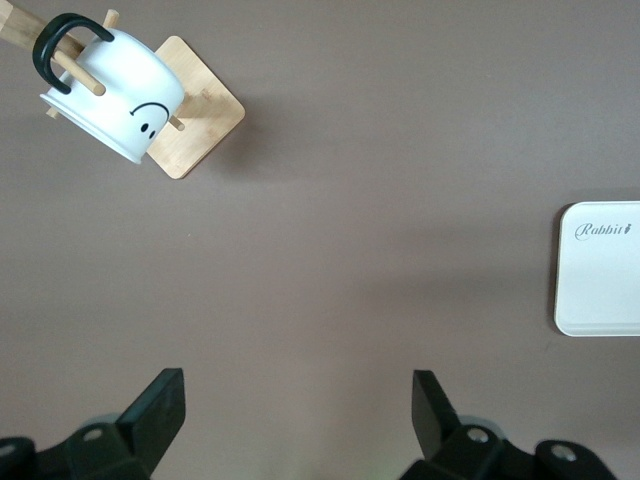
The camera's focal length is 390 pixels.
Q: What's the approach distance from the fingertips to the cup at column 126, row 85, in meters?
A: 0.182
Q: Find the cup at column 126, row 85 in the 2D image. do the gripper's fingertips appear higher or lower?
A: Lower.
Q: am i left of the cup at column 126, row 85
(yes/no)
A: No.
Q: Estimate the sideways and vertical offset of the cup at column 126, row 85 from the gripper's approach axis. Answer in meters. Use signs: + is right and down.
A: [-0.159, -0.183]
